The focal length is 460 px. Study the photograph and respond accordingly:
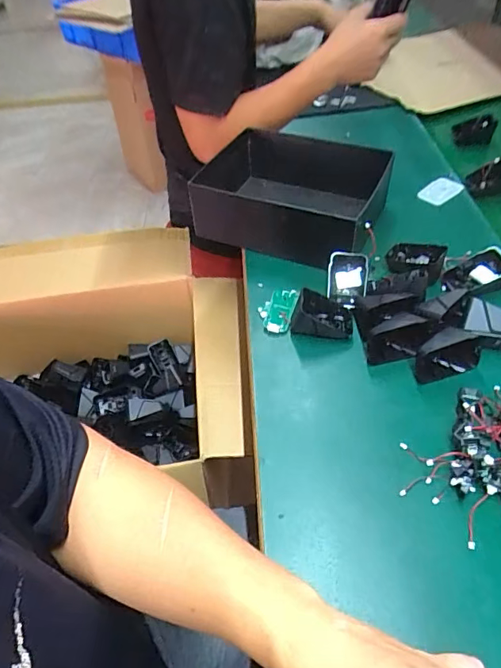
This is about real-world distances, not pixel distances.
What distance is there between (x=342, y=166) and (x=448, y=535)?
49.4cm

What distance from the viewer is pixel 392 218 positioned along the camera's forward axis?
69.4cm

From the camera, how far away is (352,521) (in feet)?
1.286

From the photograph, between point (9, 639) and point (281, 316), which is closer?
point (9, 639)

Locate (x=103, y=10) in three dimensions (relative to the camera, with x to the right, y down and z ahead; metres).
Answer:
(-0.369, -0.811, 1.145)

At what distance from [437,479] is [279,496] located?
0.458ft

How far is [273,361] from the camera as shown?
50.5cm

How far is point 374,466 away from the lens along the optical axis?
423mm

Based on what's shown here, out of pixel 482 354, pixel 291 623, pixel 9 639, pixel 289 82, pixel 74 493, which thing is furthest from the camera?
pixel 289 82

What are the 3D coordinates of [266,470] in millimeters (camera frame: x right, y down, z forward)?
(15, 126, 423)

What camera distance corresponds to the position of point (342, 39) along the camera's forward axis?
1.964 ft

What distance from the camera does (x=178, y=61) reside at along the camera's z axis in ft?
1.906

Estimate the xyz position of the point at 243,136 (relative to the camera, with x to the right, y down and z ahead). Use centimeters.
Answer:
(-1.0, -28.4, 65.8)

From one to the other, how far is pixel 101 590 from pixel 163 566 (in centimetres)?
5.3

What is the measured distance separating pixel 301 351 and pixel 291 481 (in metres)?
0.149

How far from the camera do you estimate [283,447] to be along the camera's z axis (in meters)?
0.439

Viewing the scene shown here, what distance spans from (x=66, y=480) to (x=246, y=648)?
169 millimetres

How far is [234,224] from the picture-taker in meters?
0.607

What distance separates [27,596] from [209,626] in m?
0.126

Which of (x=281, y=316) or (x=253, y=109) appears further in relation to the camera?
(x=253, y=109)

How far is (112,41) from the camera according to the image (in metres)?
1.218

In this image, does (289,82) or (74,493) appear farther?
(289,82)

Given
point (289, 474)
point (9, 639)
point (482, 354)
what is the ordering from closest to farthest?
point (9, 639)
point (289, 474)
point (482, 354)
